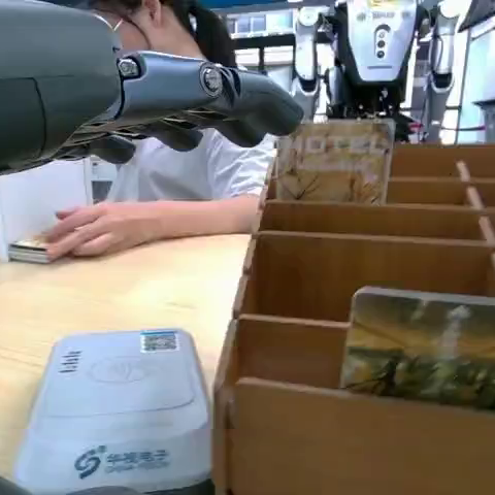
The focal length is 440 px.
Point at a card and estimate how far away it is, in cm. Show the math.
Pixel: (331, 167)
Endpoints: (277, 157), (389, 162)
Size in pixels = sqrt((389 - 277)^2 + (162 - 157)^2) = 112 px
True size ≈ 5.2 cm
Distance = focal length * true size / size in pixels = 440 * 5.2 / 112 = 20.4 cm
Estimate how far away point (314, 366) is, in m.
0.163
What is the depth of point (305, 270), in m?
0.199
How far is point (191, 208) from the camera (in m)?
0.612
